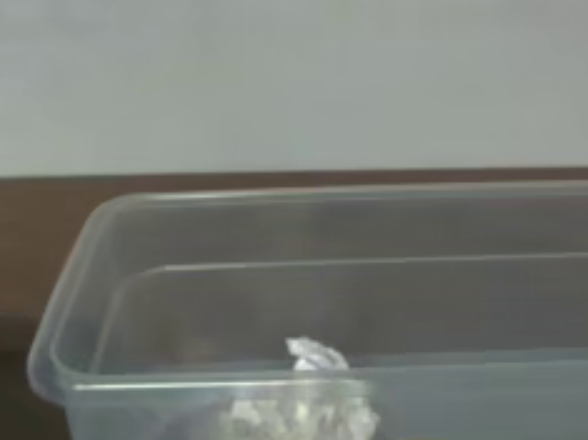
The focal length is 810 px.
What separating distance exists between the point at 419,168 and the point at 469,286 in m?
0.277

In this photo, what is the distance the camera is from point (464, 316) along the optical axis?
0.367 meters

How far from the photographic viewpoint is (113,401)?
0.248 meters

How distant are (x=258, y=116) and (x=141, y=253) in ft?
0.960

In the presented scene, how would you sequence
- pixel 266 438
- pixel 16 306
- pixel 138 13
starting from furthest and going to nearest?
pixel 138 13 > pixel 16 306 > pixel 266 438

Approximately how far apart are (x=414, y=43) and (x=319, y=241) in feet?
0.931

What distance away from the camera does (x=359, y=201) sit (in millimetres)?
340

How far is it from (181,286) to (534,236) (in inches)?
6.06

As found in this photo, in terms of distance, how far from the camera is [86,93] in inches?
23.92

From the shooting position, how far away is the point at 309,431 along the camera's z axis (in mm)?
258

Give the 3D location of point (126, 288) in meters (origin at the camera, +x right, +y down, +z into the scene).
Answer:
(-0.068, 0.028, 0.333)

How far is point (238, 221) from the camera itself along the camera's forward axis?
34.0 cm

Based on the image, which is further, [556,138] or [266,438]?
[556,138]

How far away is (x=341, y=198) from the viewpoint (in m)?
0.340

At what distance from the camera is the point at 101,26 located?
1.916ft

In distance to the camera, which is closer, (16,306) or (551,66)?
(16,306)

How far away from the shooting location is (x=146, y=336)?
1.142 ft

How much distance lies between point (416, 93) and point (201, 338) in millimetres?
311

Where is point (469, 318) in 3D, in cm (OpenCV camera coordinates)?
(8.0, 4.6, 36.8)

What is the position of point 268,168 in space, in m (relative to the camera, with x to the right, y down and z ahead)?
(-0.019, -0.039, 0.632)

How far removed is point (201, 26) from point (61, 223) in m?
0.169

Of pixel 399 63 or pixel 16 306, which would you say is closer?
pixel 16 306

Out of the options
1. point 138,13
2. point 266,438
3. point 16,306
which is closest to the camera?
point 266,438
